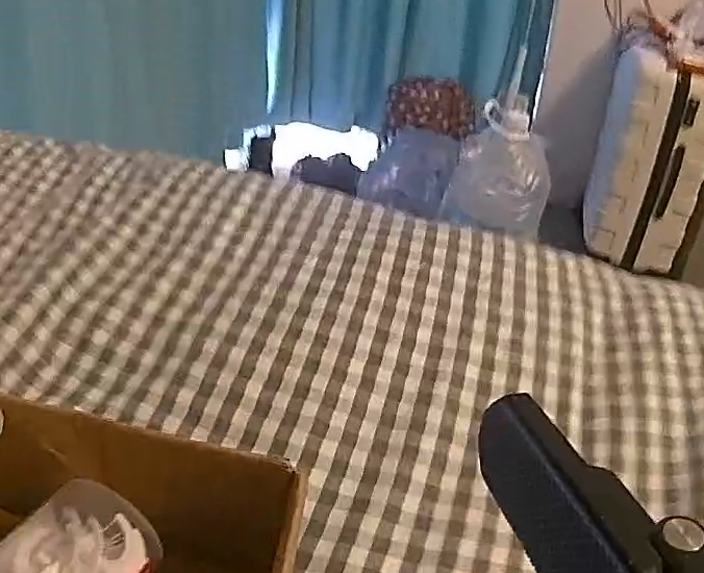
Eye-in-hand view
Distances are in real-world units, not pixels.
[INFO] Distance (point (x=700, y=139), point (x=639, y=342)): 52 inches
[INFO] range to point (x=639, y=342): 17 inches
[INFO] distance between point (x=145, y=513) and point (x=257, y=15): 74 inches
